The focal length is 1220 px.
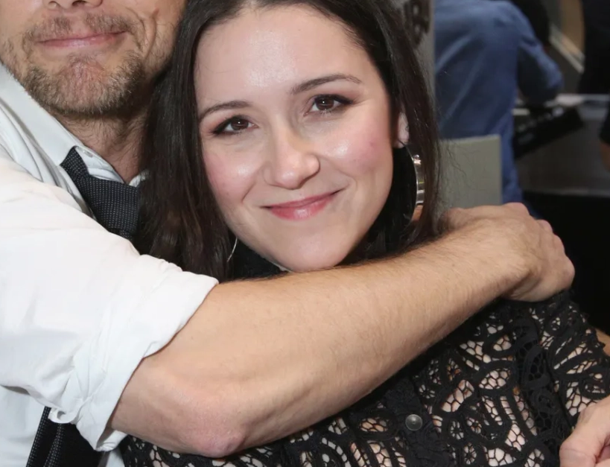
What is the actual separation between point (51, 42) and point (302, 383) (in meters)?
0.58

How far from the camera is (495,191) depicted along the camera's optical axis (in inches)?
122

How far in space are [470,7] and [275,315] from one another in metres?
3.32

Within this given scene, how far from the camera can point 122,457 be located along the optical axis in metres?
1.30

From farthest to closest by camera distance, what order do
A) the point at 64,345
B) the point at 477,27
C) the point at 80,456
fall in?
the point at 477,27 > the point at 80,456 > the point at 64,345

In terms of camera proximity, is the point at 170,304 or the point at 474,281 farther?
the point at 474,281

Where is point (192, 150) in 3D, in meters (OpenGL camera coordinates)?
(-0.13, 0.10, -1.43)

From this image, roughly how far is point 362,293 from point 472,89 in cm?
310

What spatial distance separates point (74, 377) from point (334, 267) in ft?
1.40

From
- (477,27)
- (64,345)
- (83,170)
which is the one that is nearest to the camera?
(64,345)

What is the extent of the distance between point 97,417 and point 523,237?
60 centimetres

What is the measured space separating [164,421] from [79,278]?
142mm

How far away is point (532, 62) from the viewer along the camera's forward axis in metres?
4.82

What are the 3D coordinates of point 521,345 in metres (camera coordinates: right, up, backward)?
(0.26, -0.13, -1.50)

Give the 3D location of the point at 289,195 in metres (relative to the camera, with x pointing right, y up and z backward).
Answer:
(-0.02, 0.04, -1.37)

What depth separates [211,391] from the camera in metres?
1.04

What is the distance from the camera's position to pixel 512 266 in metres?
1.36

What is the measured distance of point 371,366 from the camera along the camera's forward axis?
3.74ft

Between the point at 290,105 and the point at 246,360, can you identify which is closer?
the point at 246,360

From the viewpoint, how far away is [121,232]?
1464 mm

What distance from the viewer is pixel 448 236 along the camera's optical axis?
1.40m

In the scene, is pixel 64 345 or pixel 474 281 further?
pixel 474 281

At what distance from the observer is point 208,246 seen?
1443 mm
